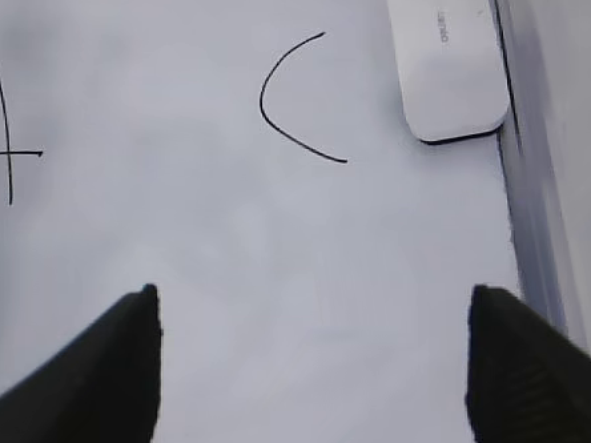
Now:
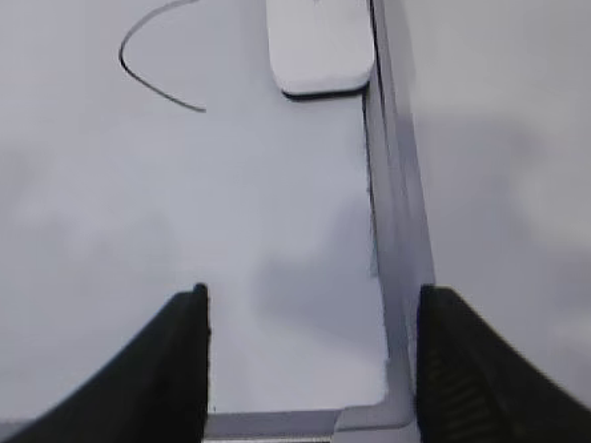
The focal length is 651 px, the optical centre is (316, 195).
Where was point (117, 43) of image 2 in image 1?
[257, 92]
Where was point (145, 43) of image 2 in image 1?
[283, 90]
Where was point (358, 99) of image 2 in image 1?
[493, 139]
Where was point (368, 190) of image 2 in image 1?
[511, 241]
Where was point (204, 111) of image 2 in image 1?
[346, 162]
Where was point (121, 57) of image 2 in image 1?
[262, 108]
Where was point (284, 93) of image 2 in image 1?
[420, 140]
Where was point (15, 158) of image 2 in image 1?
[185, 222]
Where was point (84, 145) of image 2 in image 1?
[242, 205]
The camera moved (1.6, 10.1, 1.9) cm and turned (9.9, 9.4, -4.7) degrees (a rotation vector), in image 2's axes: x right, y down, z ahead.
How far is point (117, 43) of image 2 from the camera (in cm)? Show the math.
Same point in image 1: (257, 92)
Lens distortion: small
Without the rotation = (257, 92) rotated by (-9.9, -9.4, 4.7) degrees = (152, 195)
Disparity in y = 195 - 43 = 152 px
Pixels from centre = 195 - 195 = 0 px
Depth = (focal length * move down - pixels from centre * move ahead) / disparity = (651 * 10.1 - 0 * 1.9) / 152 = (6575.1 - 0) / 152 = 6575.1 / 152 = 43.3 cm
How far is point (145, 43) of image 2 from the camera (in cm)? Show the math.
Same point in image 1: (283, 90)
Lens distortion: small
Without the rotation = (283, 90) rotated by (-9.9, -9.4, 4.7) degrees = (179, 196)
Disparity in y = 196 - 43 = 153 px
Pixels from centre = 196 - 195 = 1 px
Depth = (focal length * move down - pixels from centre * move ahead) / disparity = (651 * 10.1 - 1 * 1.9) / 153 = (6575.1 - 1.9) / 153 = 6573.2 / 153 = 43.0 cm
